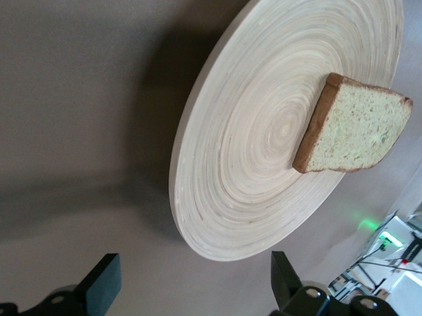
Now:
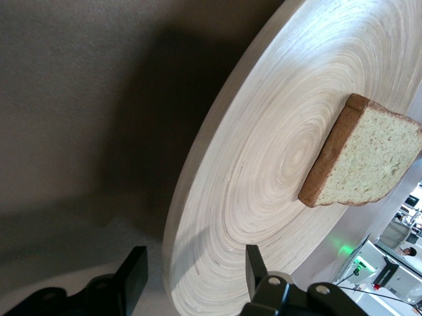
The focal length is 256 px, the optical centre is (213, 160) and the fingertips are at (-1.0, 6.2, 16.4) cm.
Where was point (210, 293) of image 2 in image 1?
[214, 237]
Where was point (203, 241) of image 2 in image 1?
[203, 194]
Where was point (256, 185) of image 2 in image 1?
[248, 154]
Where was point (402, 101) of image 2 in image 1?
[384, 74]
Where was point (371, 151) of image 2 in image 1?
[354, 121]
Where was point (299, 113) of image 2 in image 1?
[278, 93]
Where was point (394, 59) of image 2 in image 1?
[365, 39]
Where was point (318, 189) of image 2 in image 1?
[307, 157]
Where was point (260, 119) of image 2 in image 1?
[239, 99]
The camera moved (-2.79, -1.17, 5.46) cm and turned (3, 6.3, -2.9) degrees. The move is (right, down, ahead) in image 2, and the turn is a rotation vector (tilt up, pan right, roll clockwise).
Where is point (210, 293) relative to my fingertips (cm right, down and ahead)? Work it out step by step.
Match in image 1: (214, 237)
Lens distortion: small
Corrected for the turn = (214, 237) rotated by (-3, -6.3, 2.9) degrees = (181, 252)
Shift in y = 252 - 293 = -41 px
Pixels from centre = 252 - 160 = 92 px
Depth = (focal length * move down - pixels from centre * move ahead) / shift = (256 * (-1.17) - 92 * 5.46) / (-41) = (-299.52 - 502.32) / (-41) = -801.84 / (-41) = 19.6 cm
Right of the camera = (x - centre x) * depth / focal length = (210 - 213) * 19.6 / 256 = -0.2 cm
Down from the camera = (y - centre y) * depth / focal length = (293 - 160) * 19.6 / 256 = 10.2 cm
Offset = (right, down, depth) - fingertips = (-0.2, 10.2, 19.6) - (-1.0, 6.2, 16.4) = (0.8, 4.0, 3.2) cm
Is that point where the fingertips would close? no
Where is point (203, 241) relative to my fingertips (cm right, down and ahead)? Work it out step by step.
Match in image 1: (203, 194)
Lens distortion: small
Corrected for the turn = (203, 194) rotated by (-3, -6.3, 2.9) degrees = (172, 207)
Shift in y = 207 - 241 = -34 px
Pixels from centre = 207 - 160 = 47 px
Depth = (focal length * move down - pixels from centre * move ahead) / shift = (256 * (-1.17) - 47 * 5.46) / (-34) = (-299.52 - 256.62) / (-34) = -556.14 / (-34) = 16.4 cm
Right of the camera = (x - centre x) * depth / focal length = (203 - 213) * 16.4 / 256 = -0.6 cm
Down from the camera = (y - centre y) * depth / focal length = (241 - 160) * 16.4 / 256 = 5.2 cm
Offset = (right, down, depth) - fingertips = (-0.6, 5.2, 16.4) - (-1.0, 6.2, 16.4) = (0.4, -1.0, 0.0) cm
Is that point where the fingertips would close? maybe
